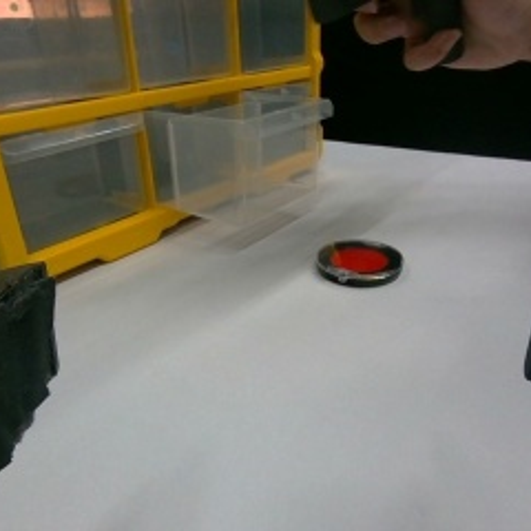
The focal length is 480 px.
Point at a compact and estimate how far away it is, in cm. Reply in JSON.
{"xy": [361, 264], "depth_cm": 33.7}
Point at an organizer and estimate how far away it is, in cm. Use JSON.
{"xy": [136, 107], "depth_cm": 36.9}
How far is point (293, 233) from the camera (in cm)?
41.4
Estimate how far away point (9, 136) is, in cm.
30.3
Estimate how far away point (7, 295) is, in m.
0.081
